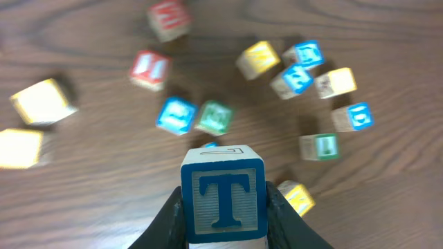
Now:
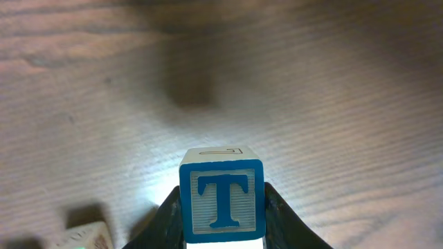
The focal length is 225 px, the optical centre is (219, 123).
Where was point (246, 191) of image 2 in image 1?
moved
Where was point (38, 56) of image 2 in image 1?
out of view
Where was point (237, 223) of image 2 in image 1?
moved
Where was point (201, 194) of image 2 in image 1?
moved
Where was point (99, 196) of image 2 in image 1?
out of view
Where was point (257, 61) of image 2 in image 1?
out of view
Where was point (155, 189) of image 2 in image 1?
out of view
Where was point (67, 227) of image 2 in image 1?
out of view
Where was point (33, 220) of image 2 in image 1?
out of view
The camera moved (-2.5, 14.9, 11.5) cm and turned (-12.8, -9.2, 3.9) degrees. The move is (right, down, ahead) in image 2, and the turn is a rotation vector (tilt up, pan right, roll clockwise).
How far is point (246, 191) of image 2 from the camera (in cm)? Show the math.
Match in image 1: it moved, so can't triangulate
Depth by eye ≈ 8.0 cm
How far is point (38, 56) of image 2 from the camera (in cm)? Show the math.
Match in image 1: out of view, so can't triangulate
Depth by eye ≈ 15.2 cm
